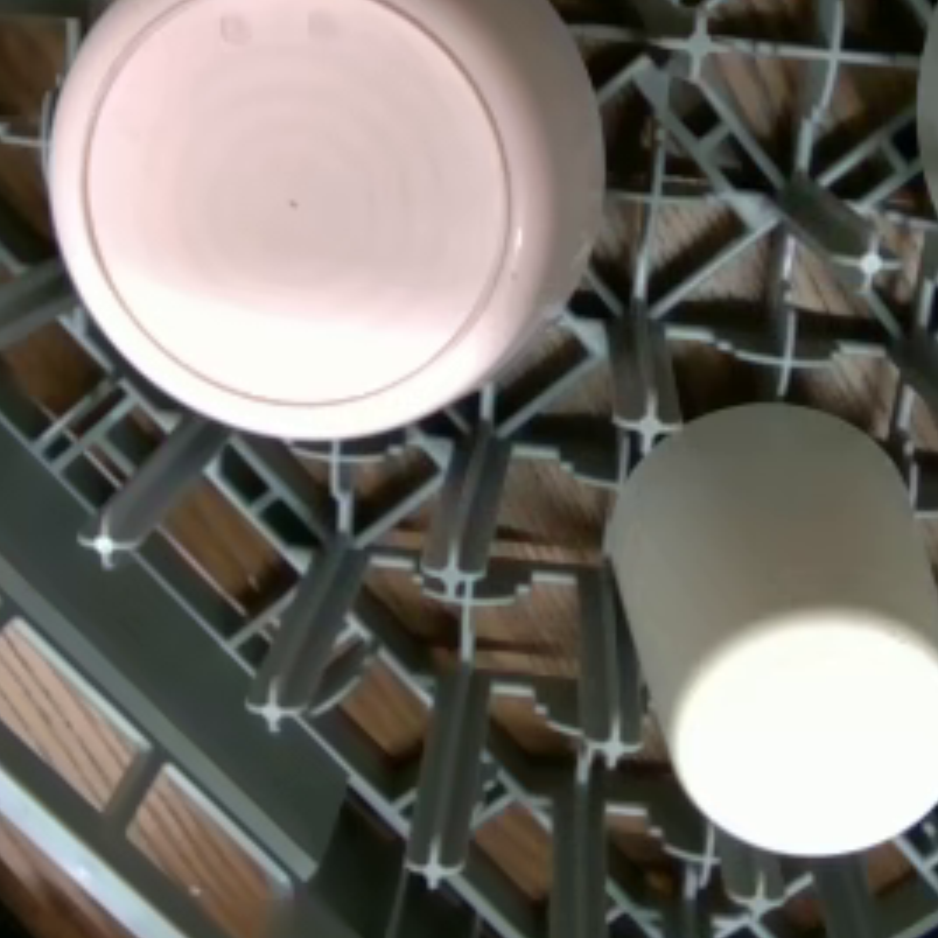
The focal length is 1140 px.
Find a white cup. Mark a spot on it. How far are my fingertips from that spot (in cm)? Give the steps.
Where the fingertips would meet: at (523, 760), depth ≈ 9.5 cm
White cup: at (768, 561), depth ≈ 22.4 cm
Forward = object depth - fingertip depth = 22.4 - 9.5 = 12.9 cm
Right of the fingertips ≈ 4.7 cm
Down from the fingertips ≈ 0.6 cm
Distance = √(forward² + right² + down²) = √(12.9² + 4.7² + 0.6²) = 13.7 cm
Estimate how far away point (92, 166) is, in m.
0.211
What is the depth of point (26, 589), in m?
0.284
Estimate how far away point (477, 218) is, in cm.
20.9
